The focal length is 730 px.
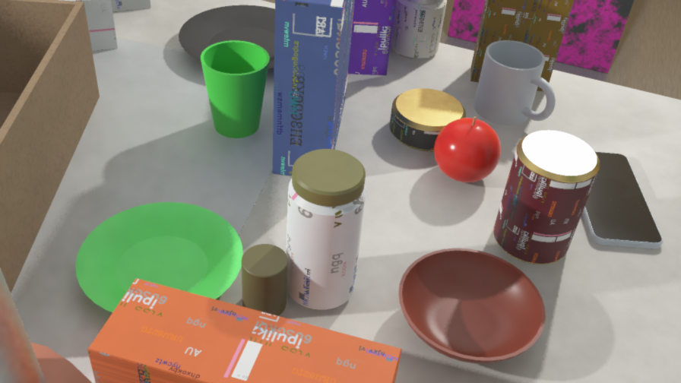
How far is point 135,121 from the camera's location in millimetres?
823

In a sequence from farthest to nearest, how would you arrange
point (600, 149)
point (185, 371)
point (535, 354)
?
point (600, 149) → point (535, 354) → point (185, 371)

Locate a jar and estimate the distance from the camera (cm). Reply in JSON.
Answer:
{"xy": [324, 227], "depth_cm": 56.3}

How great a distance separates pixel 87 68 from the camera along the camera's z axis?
804mm

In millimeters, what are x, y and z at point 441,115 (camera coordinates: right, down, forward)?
(113, -86, 817)

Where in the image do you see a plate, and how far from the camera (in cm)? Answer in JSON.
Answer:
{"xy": [159, 252], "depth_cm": 66.5}

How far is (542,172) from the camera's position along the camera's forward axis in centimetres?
63.0

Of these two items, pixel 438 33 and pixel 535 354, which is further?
pixel 438 33

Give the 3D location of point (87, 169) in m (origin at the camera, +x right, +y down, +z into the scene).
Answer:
(-0.262, -0.022, 0.753)

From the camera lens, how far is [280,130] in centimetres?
73.2

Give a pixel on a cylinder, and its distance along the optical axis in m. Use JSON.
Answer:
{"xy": [264, 279], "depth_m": 0.587}

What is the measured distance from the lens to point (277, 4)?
0.644m

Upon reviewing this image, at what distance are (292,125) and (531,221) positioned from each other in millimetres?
250

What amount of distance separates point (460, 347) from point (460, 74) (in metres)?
0.453

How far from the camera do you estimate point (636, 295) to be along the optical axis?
0.674 meters

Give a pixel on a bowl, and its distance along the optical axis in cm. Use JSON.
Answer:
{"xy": [471, 305], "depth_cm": 64.5}

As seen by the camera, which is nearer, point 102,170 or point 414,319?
point 414,319

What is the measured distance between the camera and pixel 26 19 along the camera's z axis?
0.784 metres

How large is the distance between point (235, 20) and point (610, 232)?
0.571 meters

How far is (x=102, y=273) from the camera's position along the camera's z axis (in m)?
0.633

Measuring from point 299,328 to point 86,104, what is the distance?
1.399ft
